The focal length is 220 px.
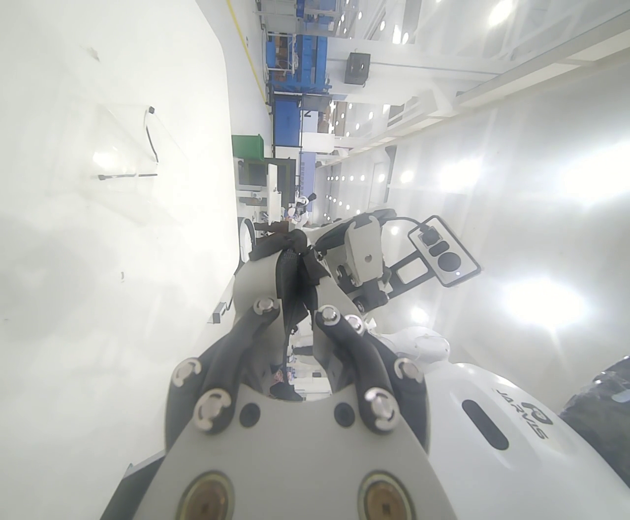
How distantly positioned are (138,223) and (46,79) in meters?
0.14

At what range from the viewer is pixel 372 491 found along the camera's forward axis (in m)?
0.05

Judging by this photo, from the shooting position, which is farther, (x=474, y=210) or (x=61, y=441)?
(x=474, y=210)

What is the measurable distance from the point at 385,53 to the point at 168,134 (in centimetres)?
621.4

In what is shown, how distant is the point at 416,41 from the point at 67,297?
23.749 ft

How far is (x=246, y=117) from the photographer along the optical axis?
141.18 inches

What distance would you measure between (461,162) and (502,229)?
1.64 m

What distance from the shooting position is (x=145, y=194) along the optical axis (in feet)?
0.91

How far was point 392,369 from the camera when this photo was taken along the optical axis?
7.5 centimetres

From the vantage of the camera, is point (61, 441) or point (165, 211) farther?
point (165, 211)

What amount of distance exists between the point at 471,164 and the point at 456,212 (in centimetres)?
98.2

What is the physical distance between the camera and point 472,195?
14.570ft

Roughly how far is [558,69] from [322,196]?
4.96 meters

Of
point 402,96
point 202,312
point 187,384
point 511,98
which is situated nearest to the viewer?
point 187,384

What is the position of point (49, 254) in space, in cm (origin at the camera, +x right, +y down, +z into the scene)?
(-19.2, -0.3, 16.6)

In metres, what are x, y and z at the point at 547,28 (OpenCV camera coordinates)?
(3.862, -3.628, 3.472)

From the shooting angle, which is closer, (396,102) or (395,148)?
(396,102)

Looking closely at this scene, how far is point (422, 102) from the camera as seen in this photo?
491.4 cm

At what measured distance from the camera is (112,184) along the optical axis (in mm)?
226

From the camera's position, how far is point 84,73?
0.19m

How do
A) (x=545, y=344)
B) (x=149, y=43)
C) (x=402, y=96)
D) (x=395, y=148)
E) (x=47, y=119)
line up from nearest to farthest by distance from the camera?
1. (x=47, y=119)
2. (x=149, y=43)
3. (x=545, y=344)
4. (x=402, y=96)
5. (x=395, y=148)

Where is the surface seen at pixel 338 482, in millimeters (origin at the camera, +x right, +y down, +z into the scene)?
(8, 51, 50)

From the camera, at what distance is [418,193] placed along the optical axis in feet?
17.91
